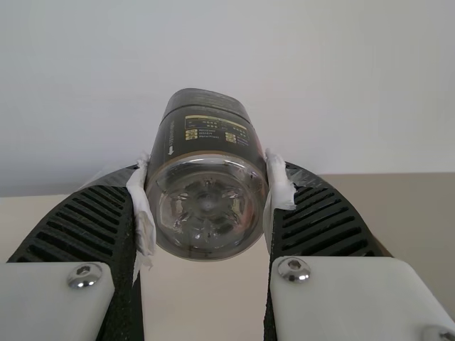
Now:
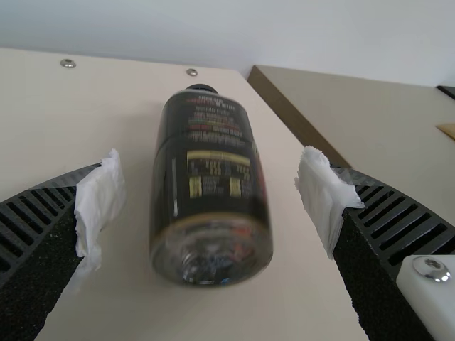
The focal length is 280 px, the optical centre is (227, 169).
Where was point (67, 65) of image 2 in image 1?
hidden
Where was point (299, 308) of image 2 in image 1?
out of view
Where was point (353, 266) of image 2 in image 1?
on the gripper
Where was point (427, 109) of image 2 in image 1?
out of view
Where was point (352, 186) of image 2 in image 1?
on the gripper
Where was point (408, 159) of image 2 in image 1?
out of view
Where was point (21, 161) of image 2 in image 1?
[166, 274]
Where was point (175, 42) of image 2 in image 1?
hidden
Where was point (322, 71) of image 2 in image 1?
[381, 174]
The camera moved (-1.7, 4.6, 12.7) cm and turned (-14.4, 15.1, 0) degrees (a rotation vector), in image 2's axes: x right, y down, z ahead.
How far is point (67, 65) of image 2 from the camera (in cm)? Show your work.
Same point in image 1: hidden, so can't triangulate
Depth by eye ~ 27.1 cm
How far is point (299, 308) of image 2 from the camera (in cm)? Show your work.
Same point in image 1: out of view, so can't triangulate
Depth by eye ~ 18.5 cm
